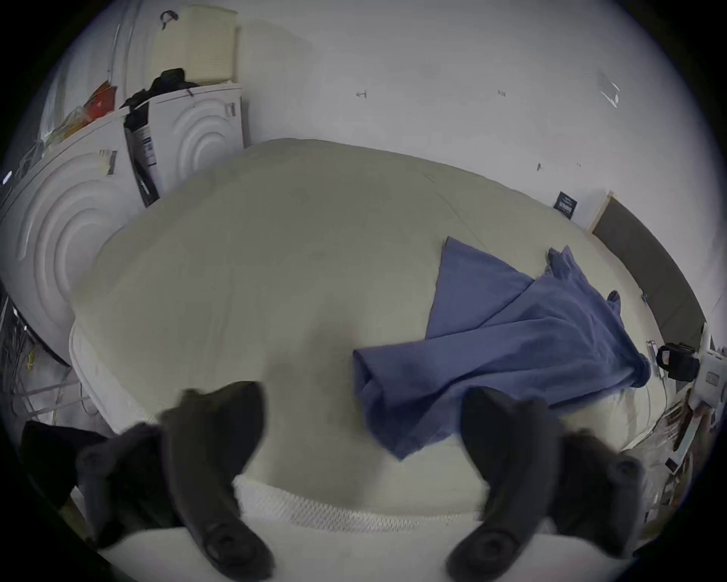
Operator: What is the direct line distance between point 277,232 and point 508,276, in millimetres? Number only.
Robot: 383
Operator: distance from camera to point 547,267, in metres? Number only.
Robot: 0.358
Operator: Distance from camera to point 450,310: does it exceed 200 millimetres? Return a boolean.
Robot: True
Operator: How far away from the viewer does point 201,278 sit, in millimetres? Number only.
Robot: 237
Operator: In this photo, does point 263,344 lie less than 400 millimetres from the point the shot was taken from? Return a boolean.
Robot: True
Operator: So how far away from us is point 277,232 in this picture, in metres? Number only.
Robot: 0.316
